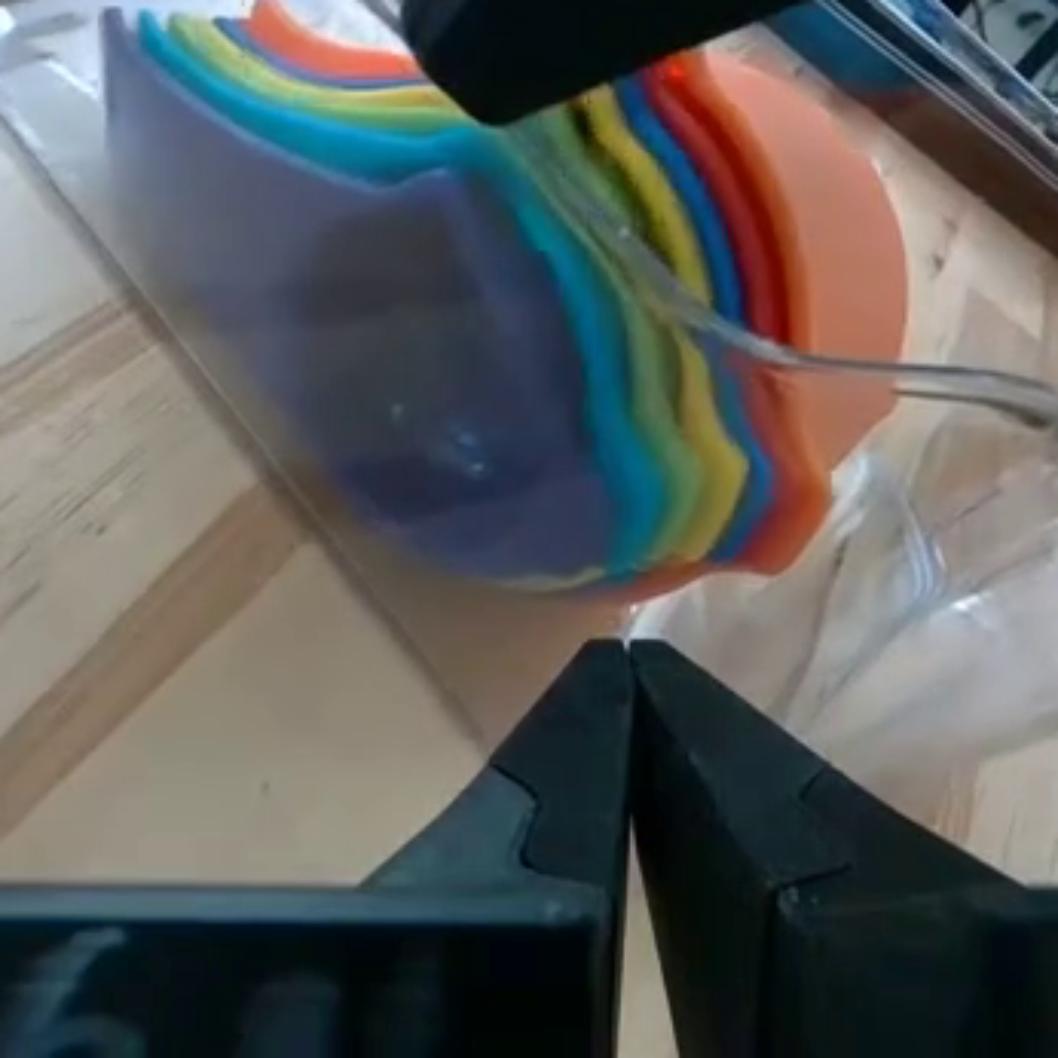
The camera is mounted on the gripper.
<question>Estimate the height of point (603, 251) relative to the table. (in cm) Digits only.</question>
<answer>6.6</answer>
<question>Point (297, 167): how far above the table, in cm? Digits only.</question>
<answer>4.0</answer>
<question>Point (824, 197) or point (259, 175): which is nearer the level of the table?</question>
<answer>point (259, 175)</answer>
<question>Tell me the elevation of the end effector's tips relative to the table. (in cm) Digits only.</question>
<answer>5.2</answer>
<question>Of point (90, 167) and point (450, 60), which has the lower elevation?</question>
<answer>point (90, 167)</answer>
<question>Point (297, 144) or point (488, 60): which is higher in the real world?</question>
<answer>point (488, 60)</answer>
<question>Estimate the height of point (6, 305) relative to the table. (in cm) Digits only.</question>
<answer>0.0</answer>
